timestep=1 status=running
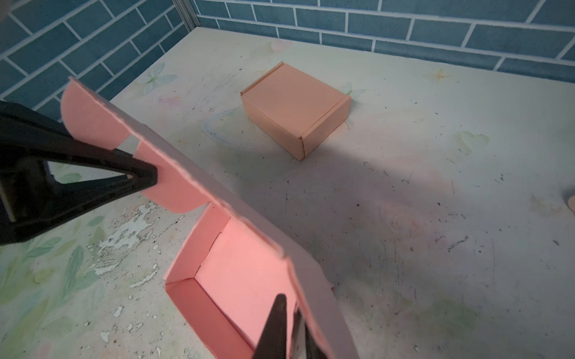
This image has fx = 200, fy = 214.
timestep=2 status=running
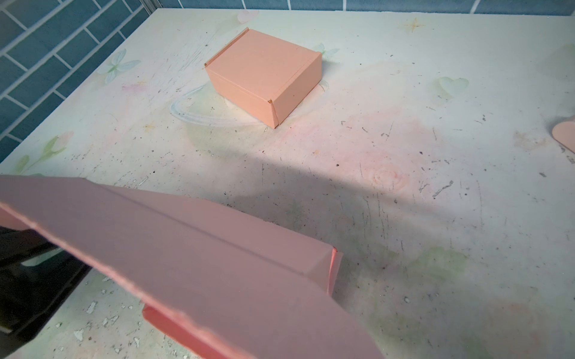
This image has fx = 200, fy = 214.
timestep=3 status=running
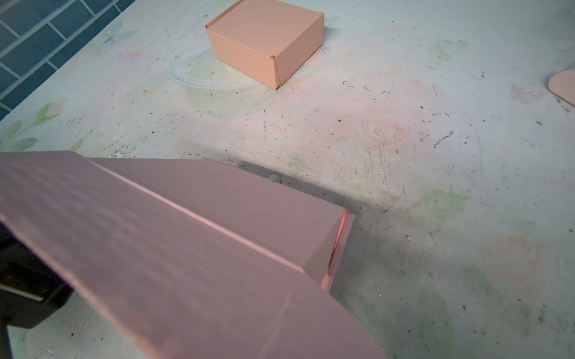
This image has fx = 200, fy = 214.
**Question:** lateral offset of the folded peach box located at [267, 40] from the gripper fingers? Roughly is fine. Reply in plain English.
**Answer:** The lateral offset of the folded peach box located at [267, 40] from the gripper fingertips is 30 millimeters left.

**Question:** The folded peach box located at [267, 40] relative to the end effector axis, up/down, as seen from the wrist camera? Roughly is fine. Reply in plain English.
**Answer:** The up/down offset of the folded peach box located at [267, 40] from the tool axis, in the gripper's own frame, is 131 millimeters up.

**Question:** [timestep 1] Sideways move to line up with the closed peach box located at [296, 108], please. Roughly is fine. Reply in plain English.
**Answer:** Centering the tool tip on the closed peach box located at [296, 108] calls for a sideways translation of 10 millimeters right.

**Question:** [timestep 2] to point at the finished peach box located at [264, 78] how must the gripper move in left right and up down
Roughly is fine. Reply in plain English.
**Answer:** To center the finished peach box located at [264, 78] on the tool axis, the gripper moves 35 millimeters left and 88 millimeters up.

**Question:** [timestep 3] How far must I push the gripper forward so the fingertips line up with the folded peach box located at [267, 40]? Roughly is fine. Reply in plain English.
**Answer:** Along where the gripper points, the separation between its tips and the folded peach box located at [267, 40] is 270 millimeters.

